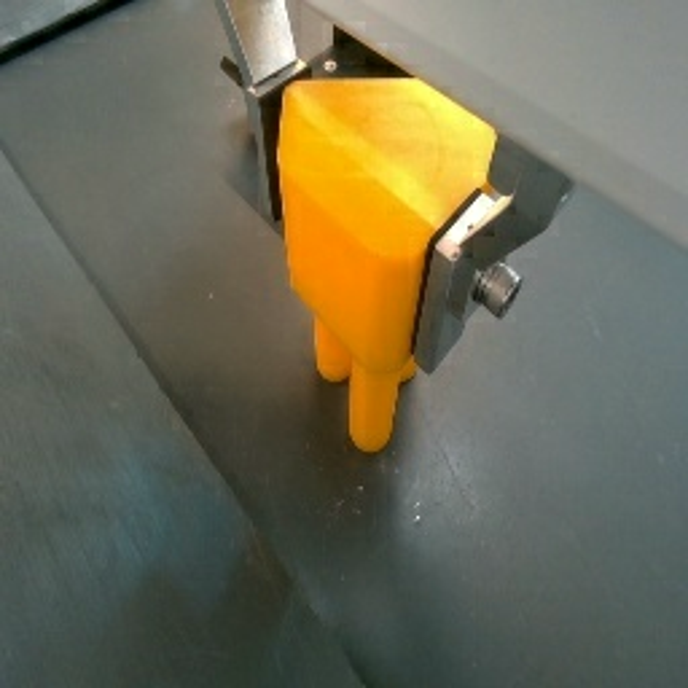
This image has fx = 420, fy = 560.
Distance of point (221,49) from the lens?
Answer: Approximately 330 millimetres
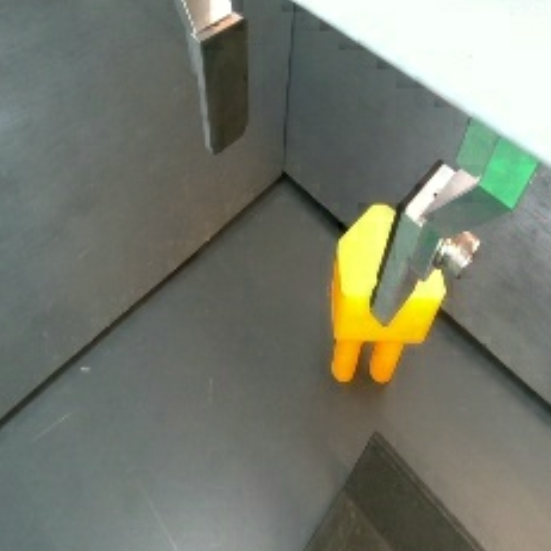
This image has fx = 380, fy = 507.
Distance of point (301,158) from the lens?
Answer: Approximately 402 millimetres
